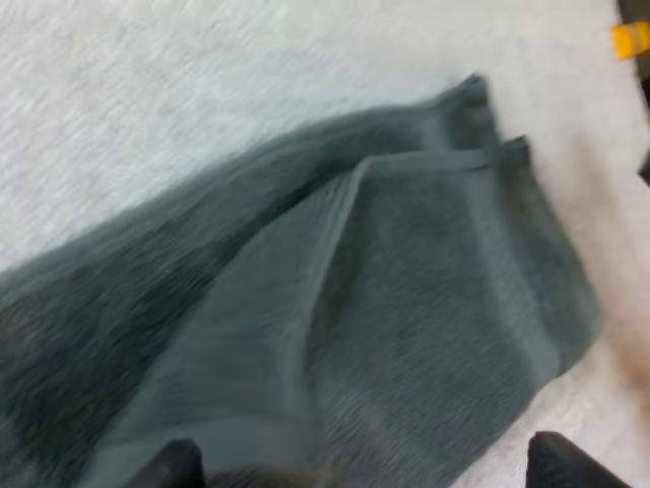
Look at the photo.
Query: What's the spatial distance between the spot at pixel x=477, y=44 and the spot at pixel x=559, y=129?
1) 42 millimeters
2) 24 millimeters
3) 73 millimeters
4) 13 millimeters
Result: 3) 73 millimeters
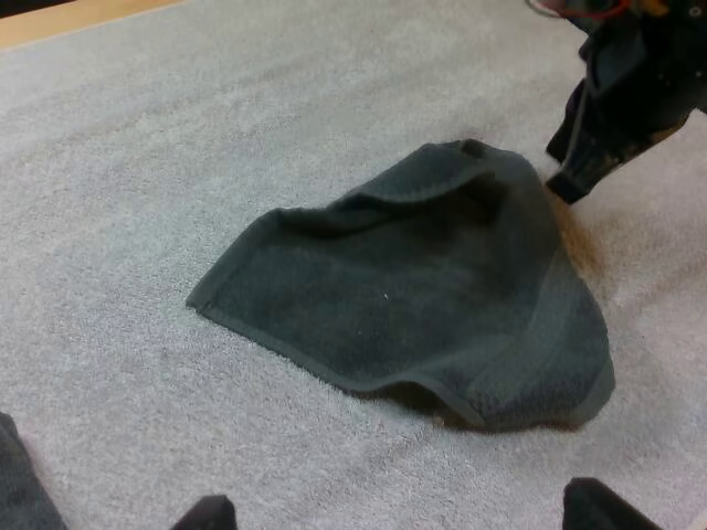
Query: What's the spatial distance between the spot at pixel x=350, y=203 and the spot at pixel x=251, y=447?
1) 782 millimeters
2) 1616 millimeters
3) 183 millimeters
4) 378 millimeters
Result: 3) 183 millimeters
